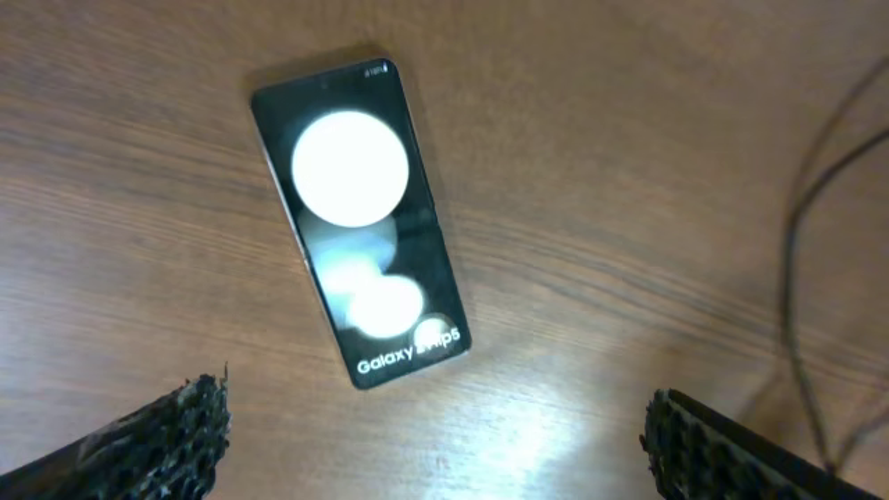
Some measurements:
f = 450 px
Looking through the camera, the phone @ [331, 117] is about 22.0 centimetres away.
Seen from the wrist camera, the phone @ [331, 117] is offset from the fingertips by 5.5 centimetres to the left.
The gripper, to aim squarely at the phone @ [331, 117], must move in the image up.
